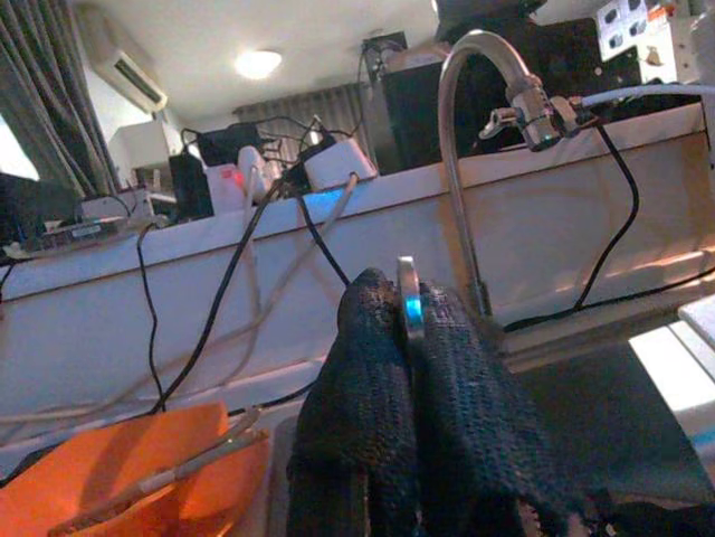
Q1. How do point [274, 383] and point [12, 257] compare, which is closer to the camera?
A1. Going with point [12, 257].

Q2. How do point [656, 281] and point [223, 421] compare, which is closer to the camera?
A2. Going with point [223, 421].

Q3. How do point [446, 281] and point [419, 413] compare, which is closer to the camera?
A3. Going with point [419, 413].

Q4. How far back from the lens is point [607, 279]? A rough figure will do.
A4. 604 millimetres.

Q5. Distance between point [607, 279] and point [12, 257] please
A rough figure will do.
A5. Around 705 millimetres, point to point.

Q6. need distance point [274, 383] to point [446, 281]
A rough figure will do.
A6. approx 250 millimetres

